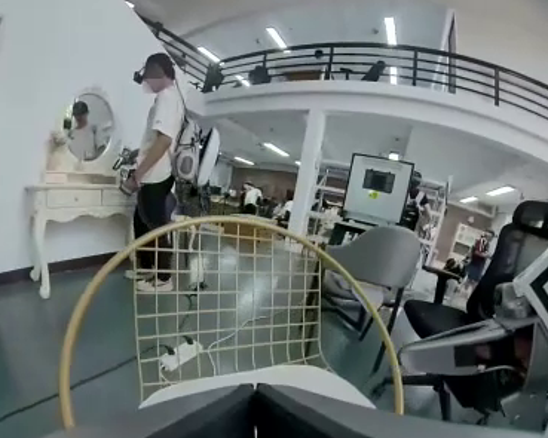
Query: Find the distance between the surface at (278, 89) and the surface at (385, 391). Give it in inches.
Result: 163.2in
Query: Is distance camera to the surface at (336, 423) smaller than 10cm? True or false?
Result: True
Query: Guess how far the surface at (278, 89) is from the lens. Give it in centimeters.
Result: 369.0cm
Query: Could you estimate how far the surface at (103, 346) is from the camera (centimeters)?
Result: 79.7cm
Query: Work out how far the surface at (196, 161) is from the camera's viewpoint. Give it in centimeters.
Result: 148.6cm
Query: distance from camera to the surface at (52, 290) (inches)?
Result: 43.8in
